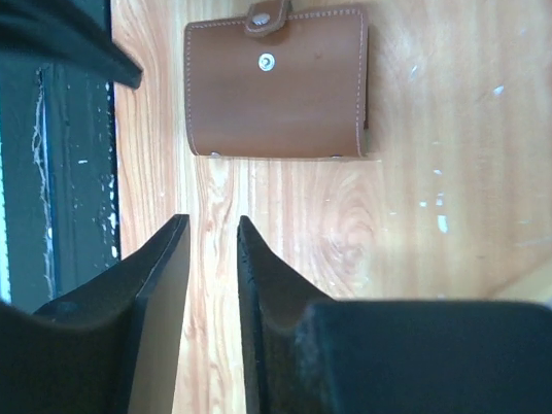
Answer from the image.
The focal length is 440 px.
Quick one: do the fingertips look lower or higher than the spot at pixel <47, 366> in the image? higher
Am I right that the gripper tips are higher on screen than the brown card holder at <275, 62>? no
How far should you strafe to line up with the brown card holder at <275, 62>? right by 3 cm
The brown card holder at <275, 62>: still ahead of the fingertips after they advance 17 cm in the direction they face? no
